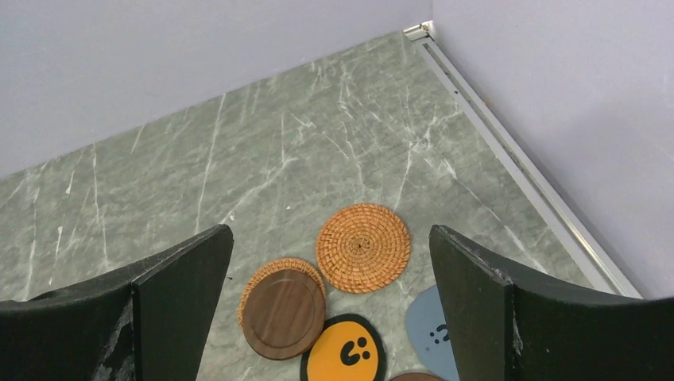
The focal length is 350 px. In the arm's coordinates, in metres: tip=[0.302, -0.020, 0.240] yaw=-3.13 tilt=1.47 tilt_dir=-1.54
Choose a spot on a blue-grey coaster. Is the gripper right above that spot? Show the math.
Blue-grey coaster: at (424, 319)
Where the gripper would land: (388, 339)
Gap right in the picture ~ 0.037 m
Gap up in the picture ~ 0.017 m
Picture right, in the arm's axes = (cos(yaw), sin(yaw)) = (cos(-3.13), sin(-3.13)) = (-1.000, -0.012)
Picture up, in the arm's axes = (-sin(yaw), cos(yaw)) = (0.012, -1.000)
Move = gap right * picture right + gap up * picture up = 0.037 * (-1.000, -0.012) + 0.017 * (0.012, -1.000) = (-0.037, -0.017) m
Target = tip + move = (0.302, -0.020) + (-0.037, -0.017) = (0.265, -0.037) m
Distance to move = sqrt((-0.037)**2 + (-0.017)**2) = 0.041 m
Lined up (within 0.02 m)? 0.041 >= 0.02, so no
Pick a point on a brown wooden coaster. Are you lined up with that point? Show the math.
Brown wooden coaster: at (284, 309)
Where the gripper would land: (388, 339)
Gap right in the picture ~ -0.105 m
Gap up in the picture ~ 0.029 m
Picture right, in the arm's axes = (cos(yaw), sin(yaw)) = (cos(-3.13), sin(-3.13)) = (-1.000, -0.012)
Picture up, in the arm's axes = (-sin(yaw), cos(yaw)) = (0.012, -1.000)
Move = gap right * picture right + gap up * picture up = -0.105 * (-1.000, -0.012) + 0.029 * (0.012, -1.000) = (0.105, -0.028) m
Target = tip + move = (0.302, -0.020) + (0.105, -0.028) = (0.407, -0.048) m
Distance to move = sqrt(0.105**2 + (-0.028)**2) = 0.109 m
Lined up (within 0.02 m)? 0.109 >= 0.02, so no
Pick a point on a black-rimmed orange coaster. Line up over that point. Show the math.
Black-rimmed orange coaster: at (345, 356)
Where the gripper would land: (388, 339)
Gap right in the picture ~ -0.043 m
Gap up in the picture ~ -0.015 m
Picture right, in the arm's axes = (cos(yaw), sin(yaw)) = (cos(-3.13), sin(-3.13)) = (-1.000, -0.012)
Picture up, in the arm's axes = (-sin(yaw), cos(yaw)) = (0.012, -1.000)
Move = gap right * picture right + gap up * picture up = -0.043 * (-1.000, -0.012) + (-0.015) * (0.012, -1.000) = (0.043, 0.016) m
Target = tip + move = (0.302, -0.020) + (0.043, 0.016) = (0.345, -0.004) m
Distance to move = sqrt(0.043**2 + 0.016**2) = 0.046 m
Lined up to begin with (within 0.02 m)? 0.046 >= 0.02, so no
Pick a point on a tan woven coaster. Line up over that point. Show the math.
Tan woven coaster: at (363, 236)
Where the gripper would land: (388, 339)
Gap right in the picture ~ -0.020 m
Gap up in the picture ~ 0.109 m
Picture right, in the arm's axes = (cos(yaw), sin(yaw)) = (cos(-3.13), sin(-3.13)) = (-1.000, -0.012)
Picture up, in the arm's axes = (-sin(yaw), cos(yaw)) = (0.012, -1.000)
Move = gap right * picture right + gap up * picture up = -0.020 * (-1.000, -0.012) + 0.109 * (0.012, -1.000) = (0.021, -0.109) m
Target = tip + move = (0.302, -0.020) + (0.021, -0.109) = (0.323, -0.129) m
Distance to move = sqrt(0.021**2 + (-0.109)**2) = 0.111 m
Lined up to begin with (within 0.02 m)? 0.111 >= 0.02, so no
